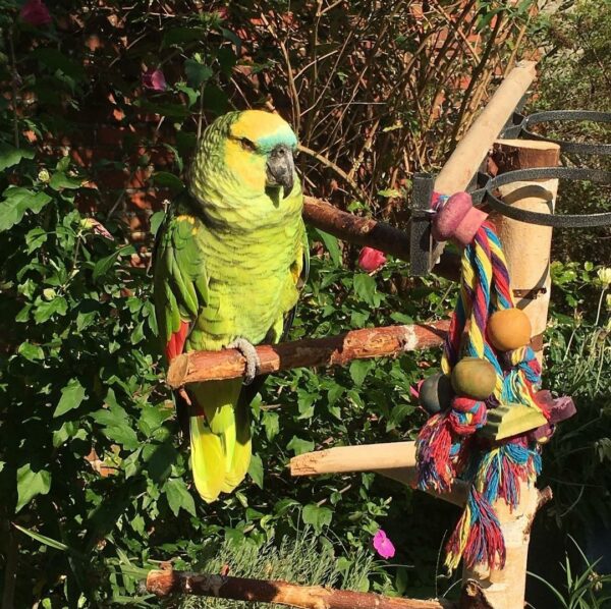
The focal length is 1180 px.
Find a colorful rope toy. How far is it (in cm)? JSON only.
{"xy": [484, 391], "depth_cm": 85.8}
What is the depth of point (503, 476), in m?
0.91
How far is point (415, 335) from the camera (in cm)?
104.5
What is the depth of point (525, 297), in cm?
97.0
